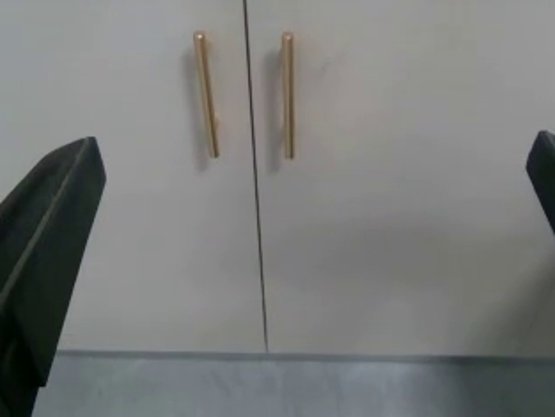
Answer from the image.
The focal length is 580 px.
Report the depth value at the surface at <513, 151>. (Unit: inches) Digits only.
26.1
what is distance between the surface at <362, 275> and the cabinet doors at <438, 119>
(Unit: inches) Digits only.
11.7
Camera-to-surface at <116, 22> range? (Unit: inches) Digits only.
21.5
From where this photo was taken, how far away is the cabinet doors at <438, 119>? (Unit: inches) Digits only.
24.9
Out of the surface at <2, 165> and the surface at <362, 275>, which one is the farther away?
surface at <362, 275>
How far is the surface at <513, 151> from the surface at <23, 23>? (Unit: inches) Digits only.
21.3
